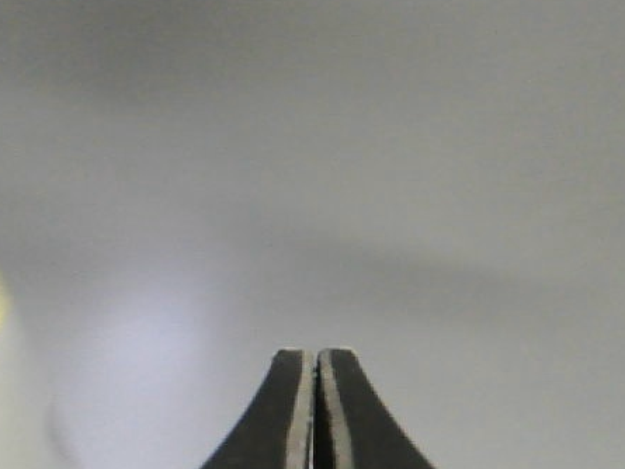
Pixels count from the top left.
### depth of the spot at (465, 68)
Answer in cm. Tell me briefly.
Looks like 18.0 centimeters.

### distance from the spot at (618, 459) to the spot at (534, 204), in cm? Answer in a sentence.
They're about 12.3 centimeters apart.

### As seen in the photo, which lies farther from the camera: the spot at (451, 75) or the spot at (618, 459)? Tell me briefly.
the spot at (618, 459)

